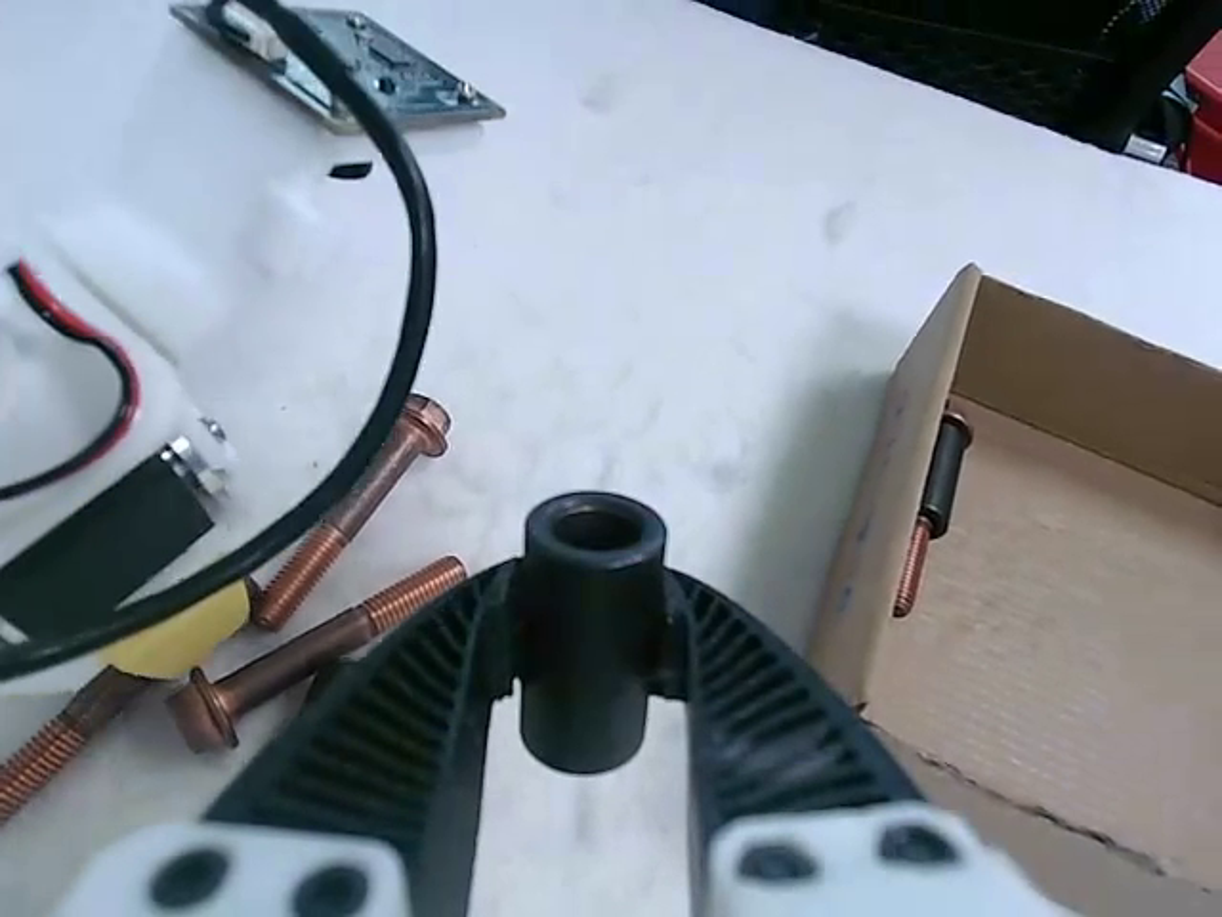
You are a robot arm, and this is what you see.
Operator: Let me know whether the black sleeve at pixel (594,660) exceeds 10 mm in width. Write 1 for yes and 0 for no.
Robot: 1
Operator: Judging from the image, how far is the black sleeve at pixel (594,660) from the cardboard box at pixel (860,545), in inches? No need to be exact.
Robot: ~5 in
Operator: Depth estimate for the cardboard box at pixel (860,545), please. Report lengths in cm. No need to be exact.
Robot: ~24 cm
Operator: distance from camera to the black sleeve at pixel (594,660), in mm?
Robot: ~121 mm
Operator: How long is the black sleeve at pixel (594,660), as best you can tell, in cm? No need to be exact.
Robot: ~4 cm
